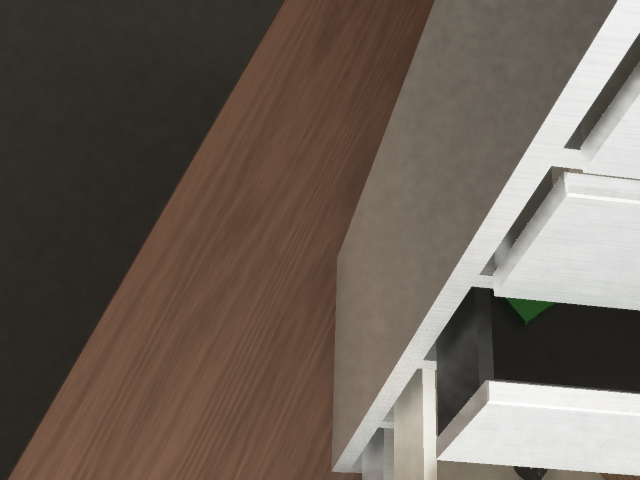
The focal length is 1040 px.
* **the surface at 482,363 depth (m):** 0.539
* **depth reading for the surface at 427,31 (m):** 0.641
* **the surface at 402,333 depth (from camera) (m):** 0.624
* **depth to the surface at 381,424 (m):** 0.734
